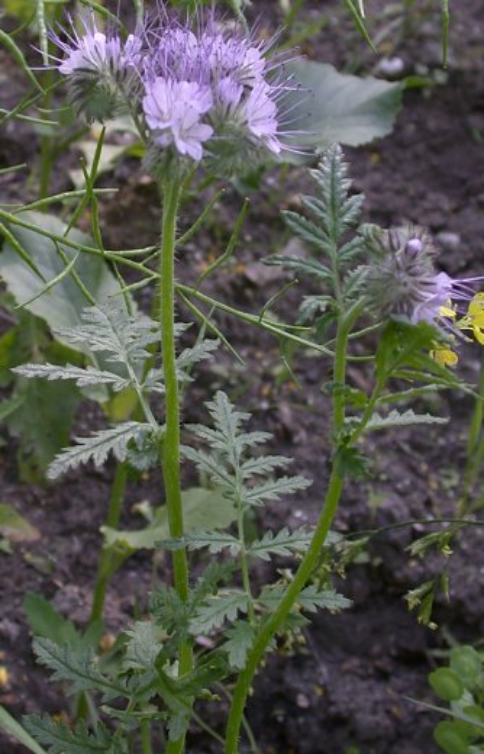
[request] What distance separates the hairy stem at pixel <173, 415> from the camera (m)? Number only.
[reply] 0.592
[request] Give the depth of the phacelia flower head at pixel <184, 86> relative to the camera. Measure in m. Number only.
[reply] 0.554
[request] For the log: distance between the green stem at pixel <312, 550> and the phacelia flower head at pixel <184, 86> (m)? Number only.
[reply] 0.155
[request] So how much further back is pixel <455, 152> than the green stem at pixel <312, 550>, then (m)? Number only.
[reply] 0.538
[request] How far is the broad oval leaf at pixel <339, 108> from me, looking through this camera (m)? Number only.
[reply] 0.908
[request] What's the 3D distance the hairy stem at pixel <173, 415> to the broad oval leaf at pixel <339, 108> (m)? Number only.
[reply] 0.357
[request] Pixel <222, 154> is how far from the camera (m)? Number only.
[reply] 0.565
